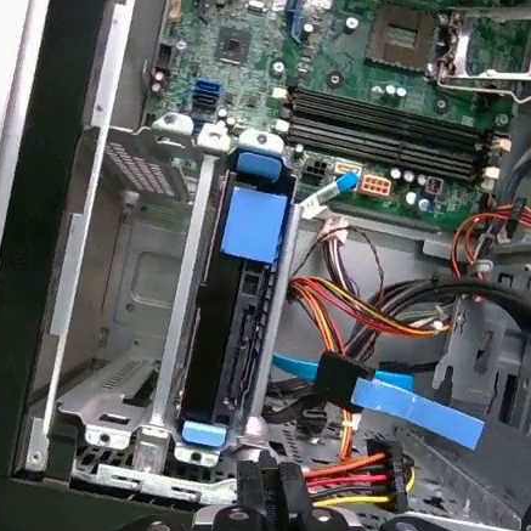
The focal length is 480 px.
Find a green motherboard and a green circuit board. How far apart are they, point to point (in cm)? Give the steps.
Green motherboard: pixel (354, 54), depth ≈ 32.3 cm
Green circuit board: pixel (329, 62), depth ≈ 32.2 cm
Gap in the image plane ≈ 1.8 cm
Depth gap = 32.3 − 32.2 = 0.1 cm
Total distance = √(gap in the image plane² + depth gap²) = √(1.8² + 0.1²) = 1.8 cm
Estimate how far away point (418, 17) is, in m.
0.322
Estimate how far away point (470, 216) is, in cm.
32.8
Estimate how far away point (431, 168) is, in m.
0.321
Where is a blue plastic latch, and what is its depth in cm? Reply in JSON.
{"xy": [378, 396], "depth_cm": 13.5}
